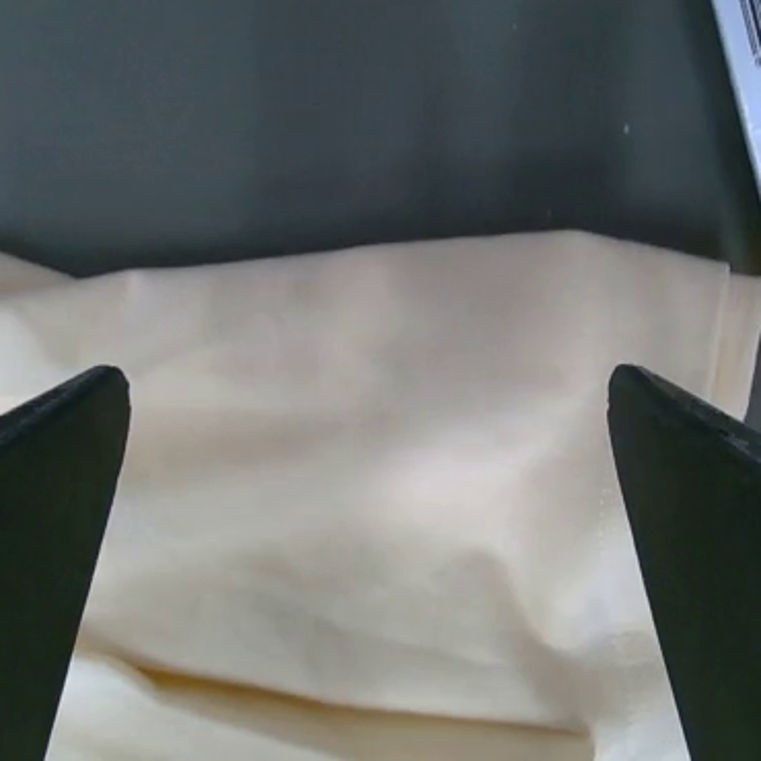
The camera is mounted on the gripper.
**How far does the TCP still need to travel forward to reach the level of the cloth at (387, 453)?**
1.9 centimetres.

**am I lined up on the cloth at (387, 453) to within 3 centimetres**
No.

